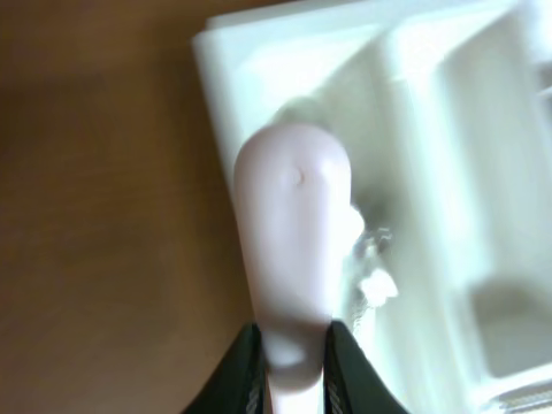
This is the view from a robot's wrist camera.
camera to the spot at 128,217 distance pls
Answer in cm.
Somewhere near 23.7 cm.
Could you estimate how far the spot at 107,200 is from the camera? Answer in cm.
The camera is 23.7 cm from the spot at 107,200.
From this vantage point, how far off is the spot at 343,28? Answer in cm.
Around 19.5 cm.
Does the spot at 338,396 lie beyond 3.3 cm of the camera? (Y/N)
Y
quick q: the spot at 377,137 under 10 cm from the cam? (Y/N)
N
